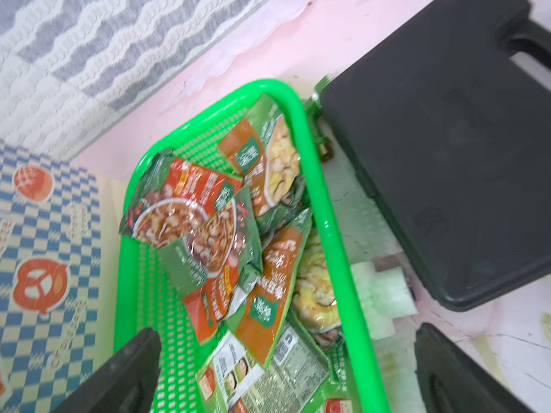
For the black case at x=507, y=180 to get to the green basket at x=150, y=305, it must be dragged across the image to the left.
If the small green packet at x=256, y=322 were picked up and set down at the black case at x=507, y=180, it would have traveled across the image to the right.
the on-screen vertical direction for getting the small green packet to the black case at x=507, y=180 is up
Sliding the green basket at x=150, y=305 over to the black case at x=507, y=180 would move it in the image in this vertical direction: up.
